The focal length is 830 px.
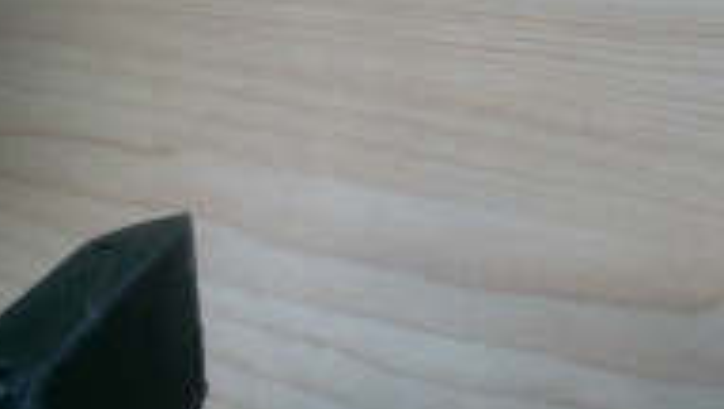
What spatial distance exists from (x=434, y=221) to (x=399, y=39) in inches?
2.28

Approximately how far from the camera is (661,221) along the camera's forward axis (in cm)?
16.2

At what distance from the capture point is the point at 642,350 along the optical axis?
147mm

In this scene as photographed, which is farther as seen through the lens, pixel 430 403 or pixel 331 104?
pixel 331 104

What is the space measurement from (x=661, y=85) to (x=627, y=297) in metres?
0.06

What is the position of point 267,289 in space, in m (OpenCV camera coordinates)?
(-0.019, 0.018, 0.173)

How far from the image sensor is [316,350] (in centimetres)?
16.1

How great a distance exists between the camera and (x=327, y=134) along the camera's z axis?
0.20 m

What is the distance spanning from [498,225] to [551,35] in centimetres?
5.7

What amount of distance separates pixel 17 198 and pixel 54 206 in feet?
0.04

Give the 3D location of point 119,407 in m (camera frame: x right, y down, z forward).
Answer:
(-0.022, 0.019, 0.078)

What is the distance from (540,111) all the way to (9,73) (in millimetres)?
145

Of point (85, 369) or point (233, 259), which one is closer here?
point (85, 369)

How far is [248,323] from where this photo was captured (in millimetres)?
168

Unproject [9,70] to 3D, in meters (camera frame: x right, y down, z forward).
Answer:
(-0.095, -0.036, 0.234)

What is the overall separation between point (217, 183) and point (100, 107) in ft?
0.15

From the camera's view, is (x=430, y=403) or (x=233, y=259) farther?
(x=233, y=259)

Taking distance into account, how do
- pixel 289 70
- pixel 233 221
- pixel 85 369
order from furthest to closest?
pixel 289 70 > pixel 233 221 > pixel 85 369

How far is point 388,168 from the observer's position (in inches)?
7.27

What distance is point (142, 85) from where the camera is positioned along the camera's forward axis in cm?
21.8

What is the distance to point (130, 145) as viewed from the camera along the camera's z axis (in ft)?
0.68

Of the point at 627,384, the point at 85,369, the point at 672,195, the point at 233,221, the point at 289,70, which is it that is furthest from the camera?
the point at 289,70

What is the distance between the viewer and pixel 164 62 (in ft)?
0.73
